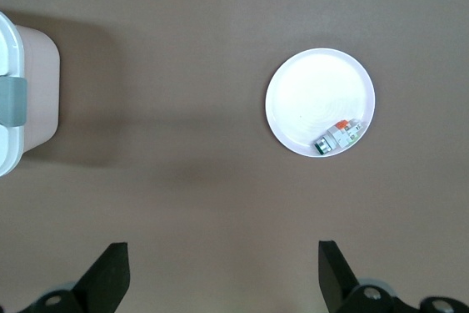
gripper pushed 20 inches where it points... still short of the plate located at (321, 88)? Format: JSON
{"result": false}
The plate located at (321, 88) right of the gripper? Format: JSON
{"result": true}
